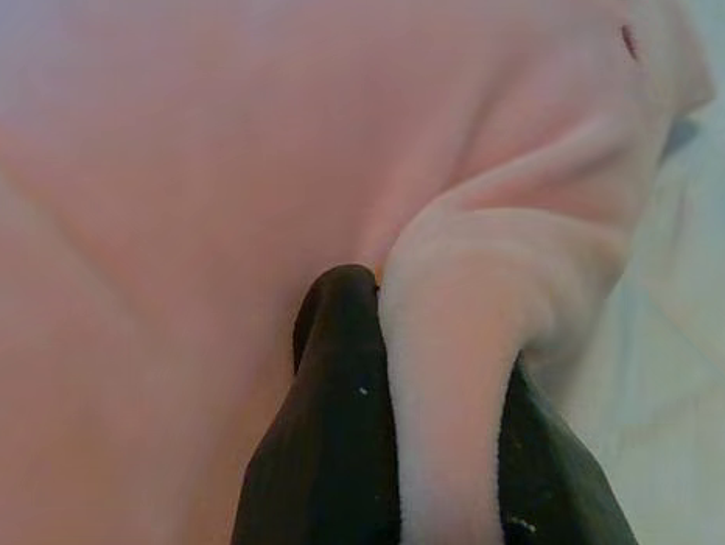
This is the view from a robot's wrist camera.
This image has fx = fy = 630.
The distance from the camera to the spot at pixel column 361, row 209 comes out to 11.0 cm.
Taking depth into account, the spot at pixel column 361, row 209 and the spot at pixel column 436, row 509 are 6.2 cm apart.
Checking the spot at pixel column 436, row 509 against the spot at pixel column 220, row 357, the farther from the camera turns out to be the spot at pixel column 220, row 357.
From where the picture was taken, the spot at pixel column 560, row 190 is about 11.9 cm away.
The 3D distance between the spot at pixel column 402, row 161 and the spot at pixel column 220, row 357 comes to 4.9 cm.
